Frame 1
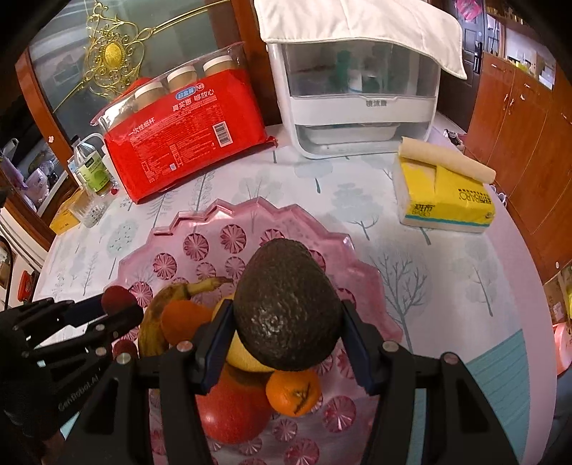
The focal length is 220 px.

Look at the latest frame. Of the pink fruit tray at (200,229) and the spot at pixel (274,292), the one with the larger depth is the pink fruit tray at (200,229).
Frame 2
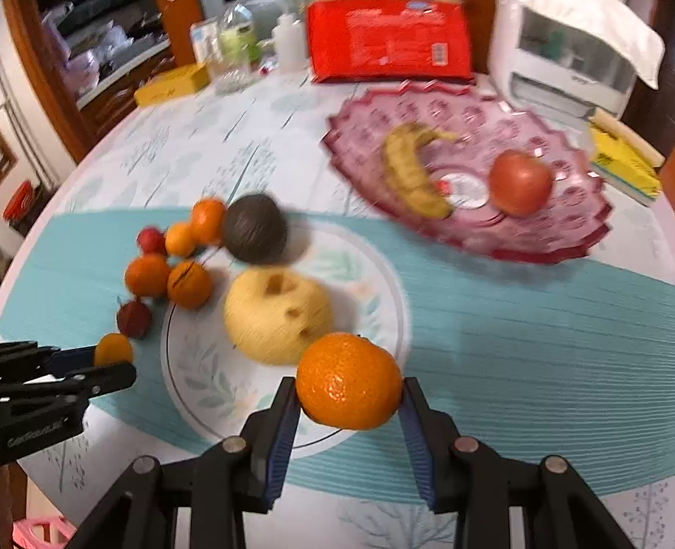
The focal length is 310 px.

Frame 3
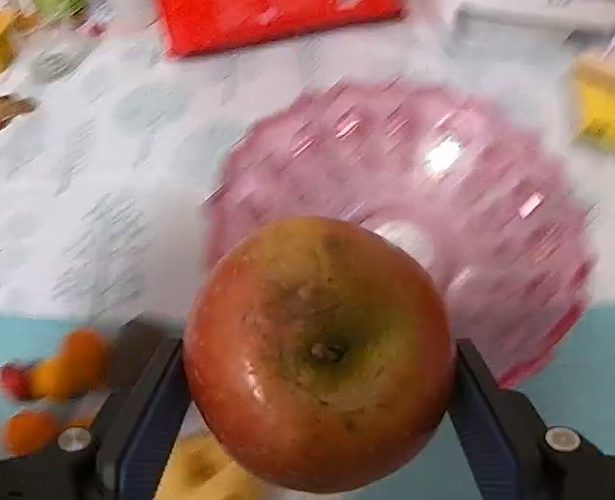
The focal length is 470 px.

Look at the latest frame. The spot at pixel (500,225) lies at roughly 0.36 meters from the camera.
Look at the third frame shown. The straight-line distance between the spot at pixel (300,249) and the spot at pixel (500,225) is 0.31 meters.
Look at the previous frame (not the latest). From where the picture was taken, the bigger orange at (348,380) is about 0.10 meters away.
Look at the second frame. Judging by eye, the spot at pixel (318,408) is 0.10 meters from the camera.
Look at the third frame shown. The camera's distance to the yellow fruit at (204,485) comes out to 0.24 meters.
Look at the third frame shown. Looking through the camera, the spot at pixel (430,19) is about 0.54 meters away.
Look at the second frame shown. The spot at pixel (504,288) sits 0.23 meters from the camera.
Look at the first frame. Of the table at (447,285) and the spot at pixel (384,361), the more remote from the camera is the table at (447,285).
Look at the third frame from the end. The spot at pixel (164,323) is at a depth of 0.15 meters.
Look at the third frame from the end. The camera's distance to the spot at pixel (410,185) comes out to 0.21 meters.
